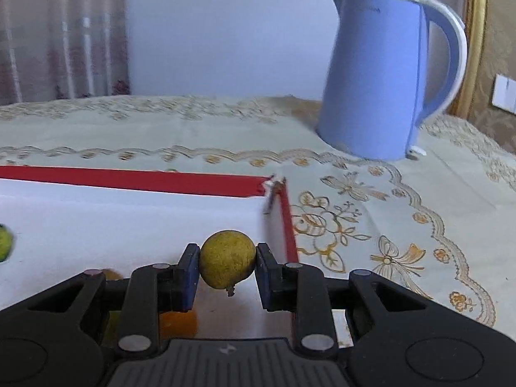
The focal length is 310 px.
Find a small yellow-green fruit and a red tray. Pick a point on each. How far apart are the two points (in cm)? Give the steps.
Small yellow-green fruit: at (228, 264), depth ≈ 12.5 cm
Red tray: at (121, 179), depth ≈ 26.2 cm
Difference in the image plane ≈ 9.8 cm
Depth difference = 26.2 − 12.5 = 13.7 cm
Straight-line distance = √(difference in the image plane² + depth difference²) = √(9.8² + 13.7²) = 16.8 cm
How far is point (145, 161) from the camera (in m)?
0.348
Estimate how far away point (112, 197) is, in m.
0.266
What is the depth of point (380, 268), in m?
0.217
